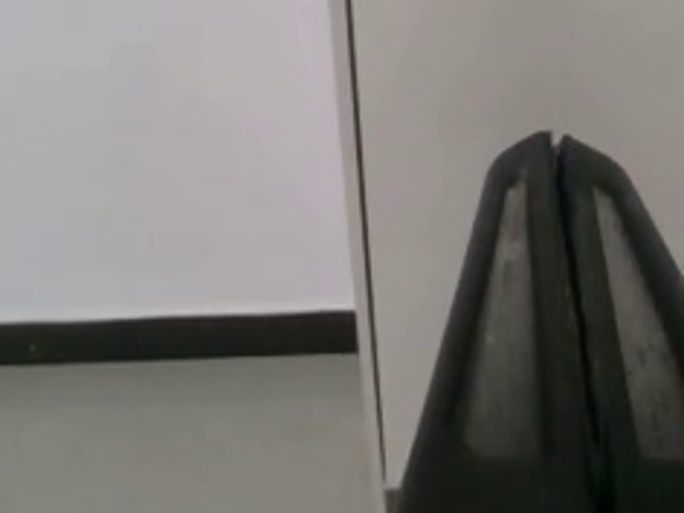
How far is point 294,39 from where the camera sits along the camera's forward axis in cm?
91.6

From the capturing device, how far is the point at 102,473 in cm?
116.4

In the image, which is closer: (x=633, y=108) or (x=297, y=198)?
(x=633, y=108)

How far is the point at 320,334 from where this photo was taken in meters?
1.22

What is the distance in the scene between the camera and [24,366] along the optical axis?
1.27 metres

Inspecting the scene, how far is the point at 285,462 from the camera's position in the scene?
1.16m

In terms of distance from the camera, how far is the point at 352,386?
120.6cm

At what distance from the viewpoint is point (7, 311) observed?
120.9 cm

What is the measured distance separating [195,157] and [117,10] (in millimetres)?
184

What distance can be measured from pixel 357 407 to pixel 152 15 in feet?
1.76

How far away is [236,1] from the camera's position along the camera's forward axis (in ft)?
2.92

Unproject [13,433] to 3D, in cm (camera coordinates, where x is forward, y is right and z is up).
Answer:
(120.9, -38.5, -20.9)

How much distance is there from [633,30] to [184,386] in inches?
32.62

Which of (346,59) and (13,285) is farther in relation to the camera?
(13,285)

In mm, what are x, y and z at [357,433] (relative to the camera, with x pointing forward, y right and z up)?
(1169, 23, -213)

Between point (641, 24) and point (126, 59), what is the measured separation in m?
0.55

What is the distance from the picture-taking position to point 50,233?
111.3 cm

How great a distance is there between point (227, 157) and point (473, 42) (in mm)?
515

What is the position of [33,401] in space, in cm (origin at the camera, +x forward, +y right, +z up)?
(123.7, -37.1, -17.6)

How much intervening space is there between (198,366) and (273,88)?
1.433 ft
